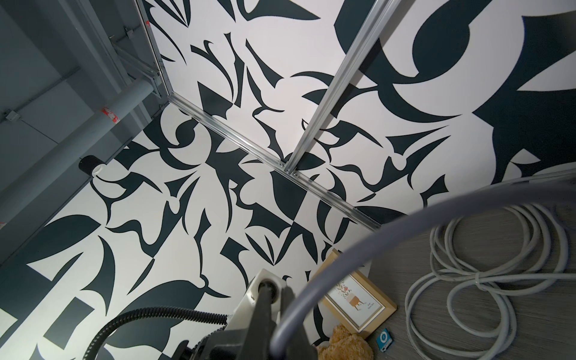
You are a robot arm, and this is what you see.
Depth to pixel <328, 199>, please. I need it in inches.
Maybe 30.7 in.
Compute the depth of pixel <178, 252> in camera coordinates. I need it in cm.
About 62.4 cm.
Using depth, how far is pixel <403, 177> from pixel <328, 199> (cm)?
Best guess: 28.7 cm.
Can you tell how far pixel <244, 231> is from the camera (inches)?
Its depth is about 27.2 in.
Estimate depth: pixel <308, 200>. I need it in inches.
About 30.8 in.
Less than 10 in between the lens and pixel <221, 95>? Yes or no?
No.
